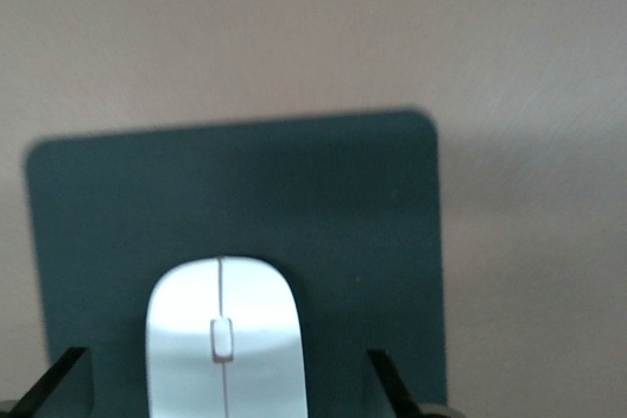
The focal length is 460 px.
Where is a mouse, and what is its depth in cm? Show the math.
Pixel: (227, 401)
Edge pixels: (147, 376), (303, 366)
Size in pixels = √((303 − 147)² + (376 − 366)²) = 156 px
True size ≈ 5.6 cm
Distance = focal length × true size ÷ size in pixels = 460 × 5.6 ÷ 156 = 16.5 cm
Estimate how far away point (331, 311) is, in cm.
18.7
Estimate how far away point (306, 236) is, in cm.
18.5
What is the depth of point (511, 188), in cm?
18.1
